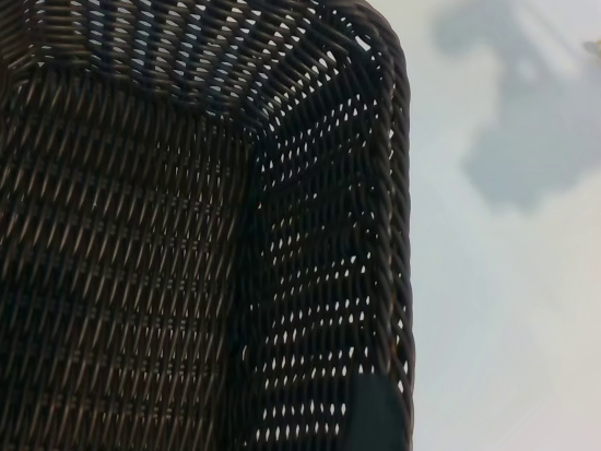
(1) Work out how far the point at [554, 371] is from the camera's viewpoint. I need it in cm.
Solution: 36.9 cm
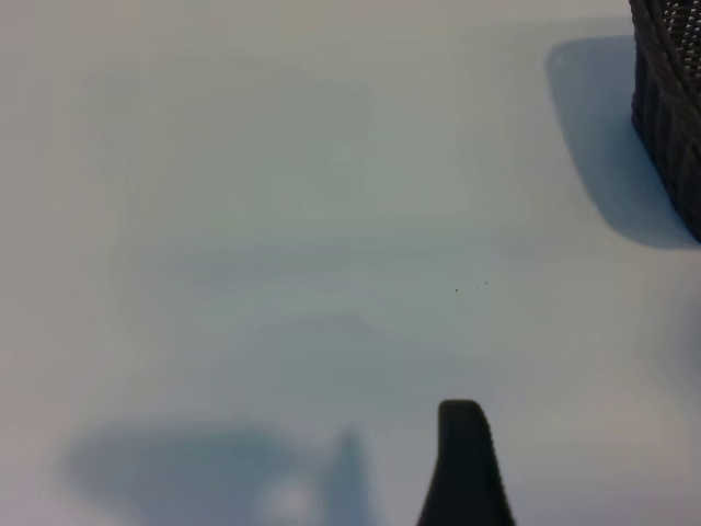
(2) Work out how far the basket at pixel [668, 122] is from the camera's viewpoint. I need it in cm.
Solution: 32.4 cm
